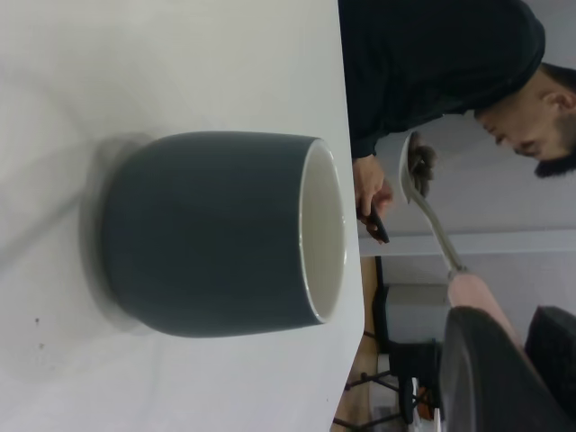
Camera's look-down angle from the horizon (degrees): 18
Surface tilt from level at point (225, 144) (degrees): 86
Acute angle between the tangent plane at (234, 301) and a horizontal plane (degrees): 89
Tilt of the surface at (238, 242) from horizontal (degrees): 89
